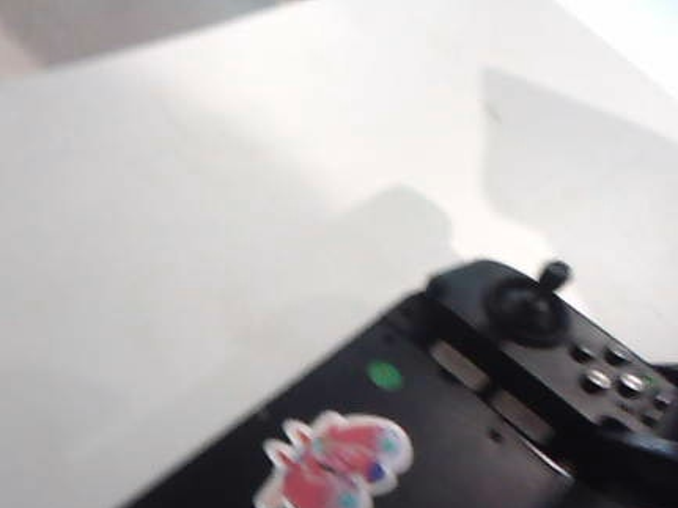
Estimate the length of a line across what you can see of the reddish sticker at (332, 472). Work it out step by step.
True size: about 3.6 cm
Edges: (272, 461), (396, 485)
Size in the image = sqrt((396 - 272)^2 + (485 - 461)^2) = 126 px
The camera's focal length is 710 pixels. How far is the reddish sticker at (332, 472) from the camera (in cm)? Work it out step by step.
Depth = focal length * true size / size in the image = 710 * 3.6 / 126 = 20.3 cm
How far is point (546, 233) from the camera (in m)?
0.34
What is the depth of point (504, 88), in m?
0.40
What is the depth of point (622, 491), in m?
0.23
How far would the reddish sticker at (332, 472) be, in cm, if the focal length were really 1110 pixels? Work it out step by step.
Depth = focal length * true size / size in the image = 1110 * 3.6 / 126 = 31.7 cm
